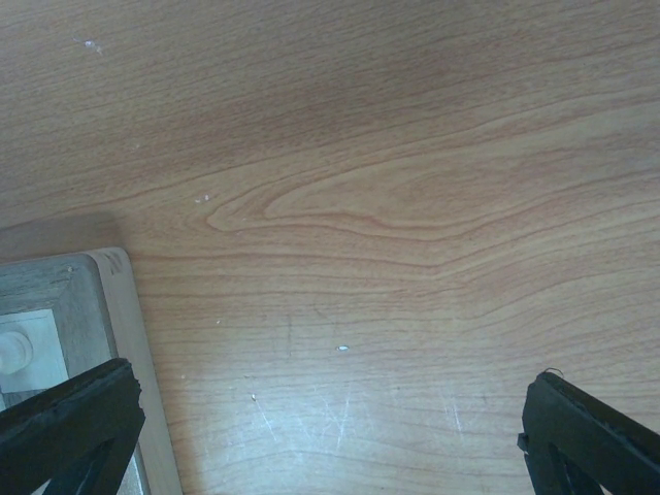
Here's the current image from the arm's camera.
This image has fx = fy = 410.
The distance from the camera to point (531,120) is 155 mm.
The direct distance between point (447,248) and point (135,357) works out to 143 mm.
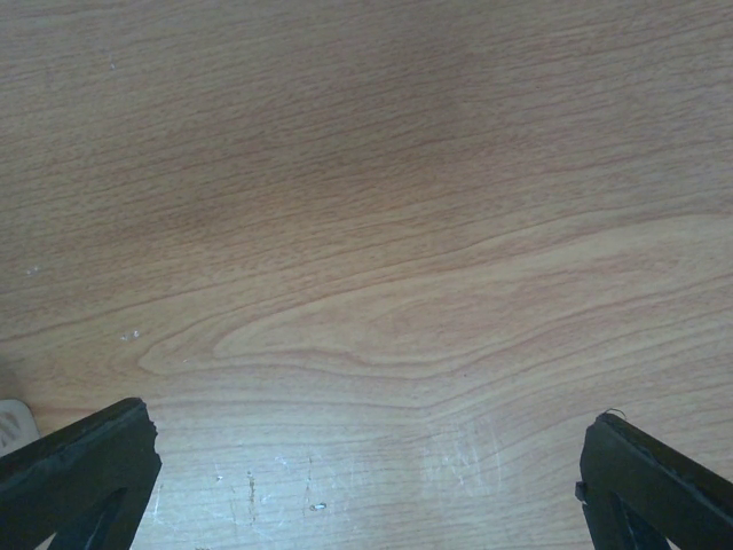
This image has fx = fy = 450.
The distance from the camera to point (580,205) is 147 mm.
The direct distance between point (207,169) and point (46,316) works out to 74 mm.
